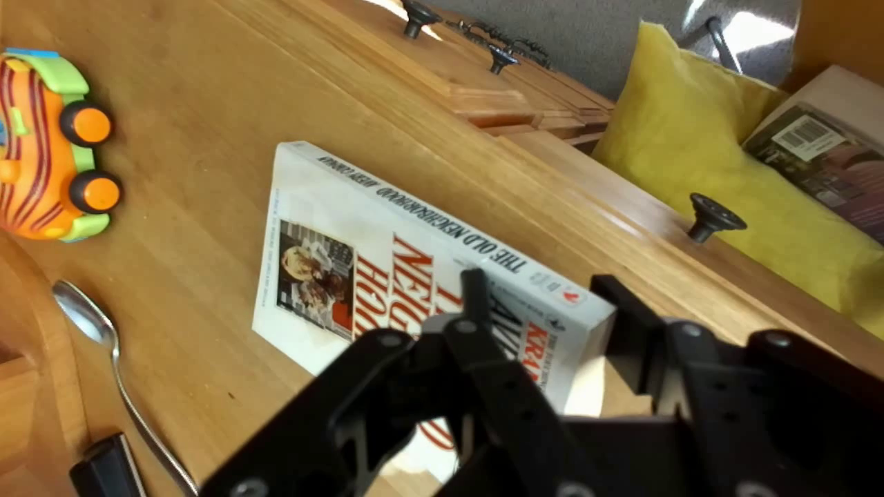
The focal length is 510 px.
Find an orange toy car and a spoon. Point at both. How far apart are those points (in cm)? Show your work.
Orange toy car: at (48, 152), depth: about 31.3 cm
Spoon: at (85, 314), depth: about 38.1 cm
Offset across the image: about 11.2 cm
Depth offset = 38.1 - 31.3 = 6.8 cm
Straight-line distance = sqrt(offset across the image^2 + depth offset^2) = sqrt(11.2^2 + 6.8^2) = 13.1 cm
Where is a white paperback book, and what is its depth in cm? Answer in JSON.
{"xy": [376, 231], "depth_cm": 19.3}
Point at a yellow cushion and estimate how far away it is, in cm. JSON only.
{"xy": [725, 166], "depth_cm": 40.5}
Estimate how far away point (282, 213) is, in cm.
22.3
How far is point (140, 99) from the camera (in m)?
0.313
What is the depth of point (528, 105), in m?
0.364
